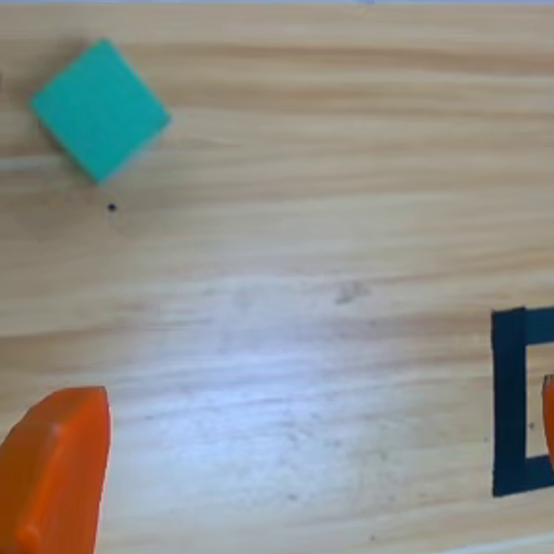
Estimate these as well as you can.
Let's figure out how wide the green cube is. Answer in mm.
~41 millimetres.
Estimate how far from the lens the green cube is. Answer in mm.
~294 millimetres.
